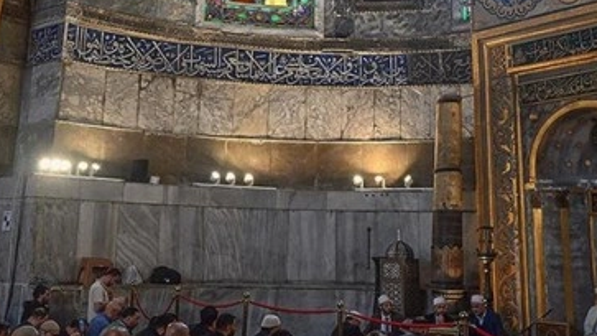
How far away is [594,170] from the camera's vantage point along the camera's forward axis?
8.88 meters

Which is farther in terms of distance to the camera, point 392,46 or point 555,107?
point 392,46

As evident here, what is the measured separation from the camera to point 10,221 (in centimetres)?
902

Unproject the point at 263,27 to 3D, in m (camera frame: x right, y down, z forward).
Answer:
(-0.51, -2.09, 10.83)

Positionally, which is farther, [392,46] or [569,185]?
[392,46]

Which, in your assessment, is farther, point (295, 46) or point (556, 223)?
point (295, 46)

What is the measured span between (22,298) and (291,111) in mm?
4305

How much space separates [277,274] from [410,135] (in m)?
2.67

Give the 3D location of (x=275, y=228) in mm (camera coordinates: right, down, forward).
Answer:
(-310, 812, 10109)

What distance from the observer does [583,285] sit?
8.83 metres

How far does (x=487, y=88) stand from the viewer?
944cm

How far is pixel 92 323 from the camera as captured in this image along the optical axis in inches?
248

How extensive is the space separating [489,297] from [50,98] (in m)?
5.98

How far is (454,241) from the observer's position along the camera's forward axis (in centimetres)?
880

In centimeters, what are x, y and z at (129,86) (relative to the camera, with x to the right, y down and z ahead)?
(-226, -109, 982)

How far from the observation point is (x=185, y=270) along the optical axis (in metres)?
9.64

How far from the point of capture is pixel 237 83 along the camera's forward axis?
10.5m

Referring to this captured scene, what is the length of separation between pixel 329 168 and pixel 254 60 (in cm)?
190

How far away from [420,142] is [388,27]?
184 centimetres

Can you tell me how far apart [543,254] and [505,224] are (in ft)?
1.81

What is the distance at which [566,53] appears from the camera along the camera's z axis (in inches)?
343
